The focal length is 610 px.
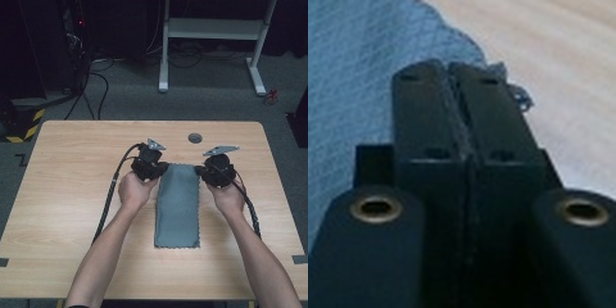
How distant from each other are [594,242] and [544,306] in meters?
0.012

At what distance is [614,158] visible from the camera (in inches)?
7.31

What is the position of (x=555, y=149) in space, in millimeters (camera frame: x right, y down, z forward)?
(27, -2, 185)

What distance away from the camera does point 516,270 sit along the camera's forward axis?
3.21 inches

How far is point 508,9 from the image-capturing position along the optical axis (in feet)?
0.669

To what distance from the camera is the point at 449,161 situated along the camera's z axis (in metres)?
0.076

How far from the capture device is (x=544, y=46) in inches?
7.85

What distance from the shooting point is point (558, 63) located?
7.76 inches

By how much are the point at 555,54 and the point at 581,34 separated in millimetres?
12

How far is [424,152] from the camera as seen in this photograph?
0.077m

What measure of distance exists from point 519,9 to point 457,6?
21 millimetres

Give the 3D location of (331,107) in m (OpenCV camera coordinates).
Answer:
(-0.025, -0.009, 0.116)

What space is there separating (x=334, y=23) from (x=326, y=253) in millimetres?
66

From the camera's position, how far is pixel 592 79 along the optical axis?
0.643 feet

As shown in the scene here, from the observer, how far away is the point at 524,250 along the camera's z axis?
7.8cm

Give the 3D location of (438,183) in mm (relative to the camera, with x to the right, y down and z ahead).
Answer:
(-3, 4, 76)
